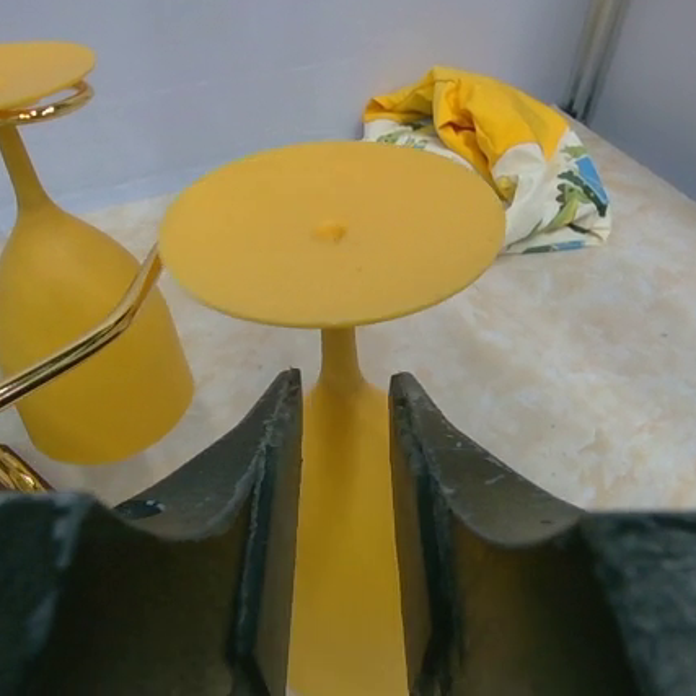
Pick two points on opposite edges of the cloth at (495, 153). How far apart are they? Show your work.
True size ≈ 24.1 cm
Opposite edges: (412, 86), (604, 240)
Apparent size = √((604 - 412)² + (240 - 86)²) = 246 px
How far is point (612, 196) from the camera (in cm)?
63.4
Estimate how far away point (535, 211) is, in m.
0.522
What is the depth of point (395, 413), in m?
0.125
